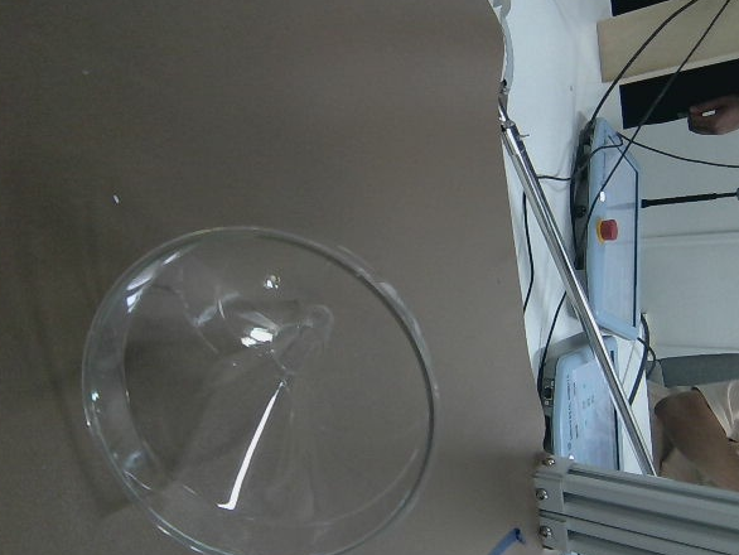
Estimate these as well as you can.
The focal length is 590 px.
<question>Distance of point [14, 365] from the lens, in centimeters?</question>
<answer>18.0</answer>
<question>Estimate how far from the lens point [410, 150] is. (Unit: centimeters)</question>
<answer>34.8</answer>
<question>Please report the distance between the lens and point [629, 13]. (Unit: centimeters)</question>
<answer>87.7</answer>
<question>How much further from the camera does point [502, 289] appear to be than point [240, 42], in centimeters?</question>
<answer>17.8</answer>
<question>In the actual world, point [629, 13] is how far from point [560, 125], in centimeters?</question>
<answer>25.0</answer>
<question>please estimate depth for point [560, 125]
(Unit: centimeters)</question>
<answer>78.3</answer>
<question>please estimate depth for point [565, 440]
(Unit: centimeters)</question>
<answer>70.2</answer>
